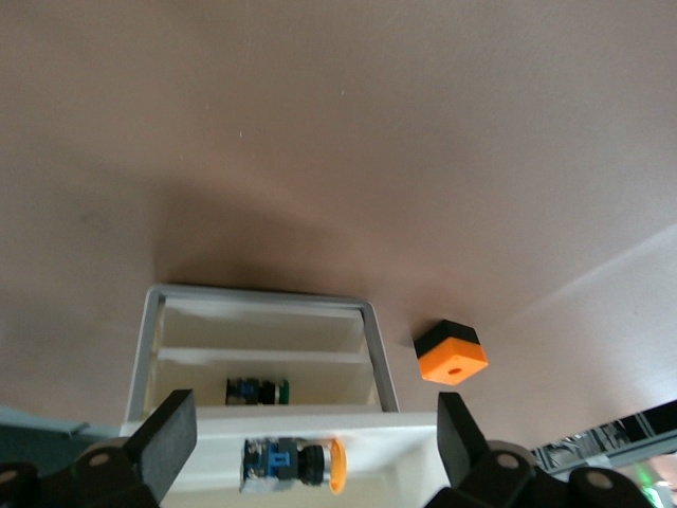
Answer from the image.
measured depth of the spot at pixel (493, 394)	87.4 cm
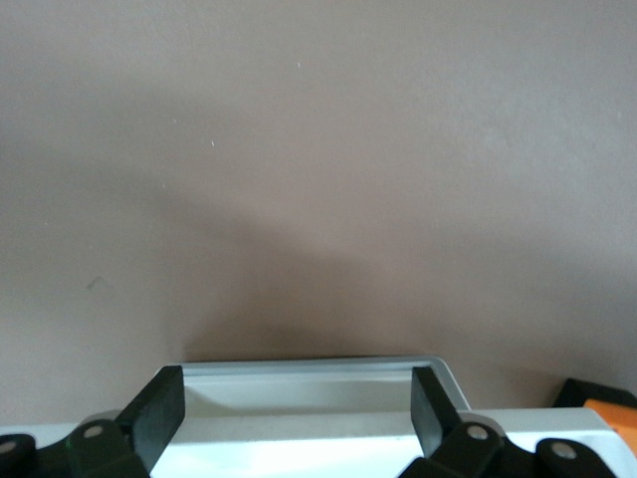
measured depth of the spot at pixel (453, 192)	33.3 cm
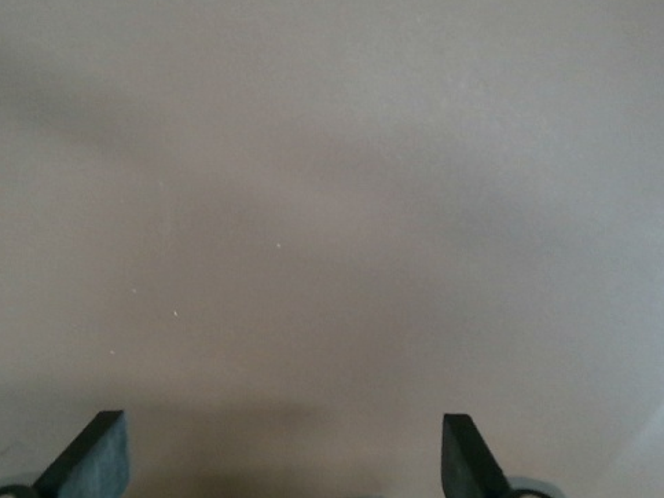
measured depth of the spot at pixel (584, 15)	37.8 cm
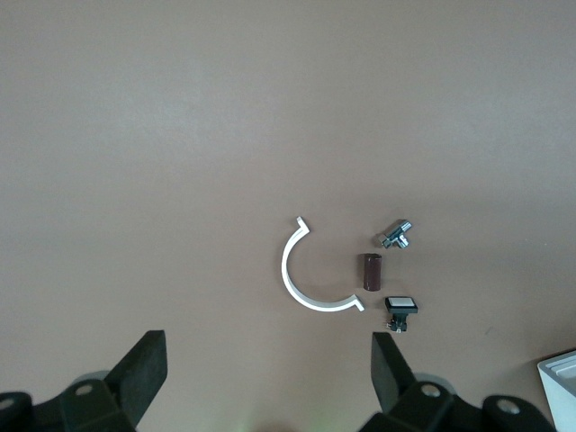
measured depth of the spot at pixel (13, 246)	63.1 cm
